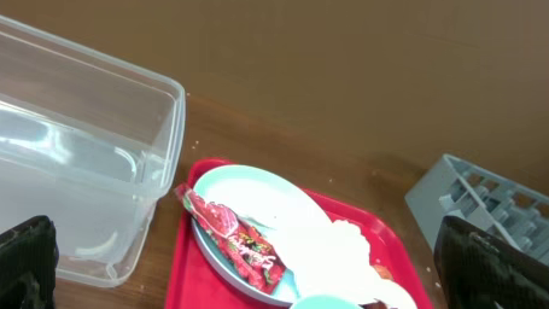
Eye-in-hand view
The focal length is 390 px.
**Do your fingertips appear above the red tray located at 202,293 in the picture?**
yep

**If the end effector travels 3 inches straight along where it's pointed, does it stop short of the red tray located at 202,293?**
yep

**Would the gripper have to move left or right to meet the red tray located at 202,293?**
left

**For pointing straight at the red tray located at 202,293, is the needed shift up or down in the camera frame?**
down

